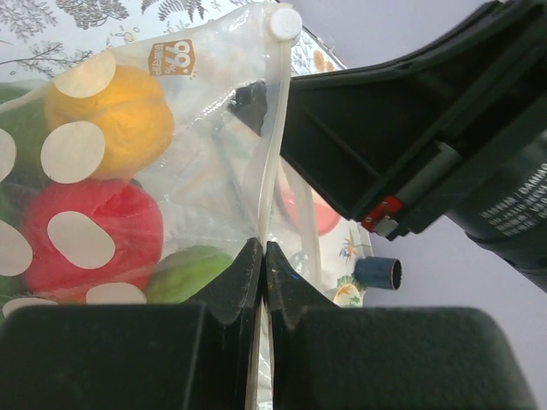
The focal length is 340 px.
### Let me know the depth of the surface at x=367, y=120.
13.8 cm

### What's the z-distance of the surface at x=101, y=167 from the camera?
18.2 cm

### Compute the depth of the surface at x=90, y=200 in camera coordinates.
18.2 cm

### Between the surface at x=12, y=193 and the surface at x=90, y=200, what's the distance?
4.7 cm

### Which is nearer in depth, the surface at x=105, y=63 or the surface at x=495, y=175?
The surface at x=495, y=175

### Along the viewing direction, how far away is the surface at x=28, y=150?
18.4 cm

